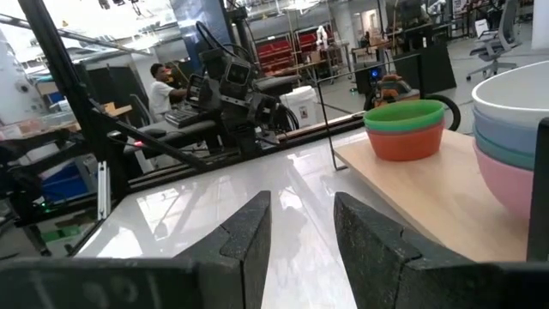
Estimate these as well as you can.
Euclidean distance to the teal bowl at column 517, row 159 from fingertips (inches): 7.7
required lateral move for the magenta bowl at column 508, row 179: right
forward reach from the fingertips to the magenta bowl at column 508, row 179 (inches): 4.1
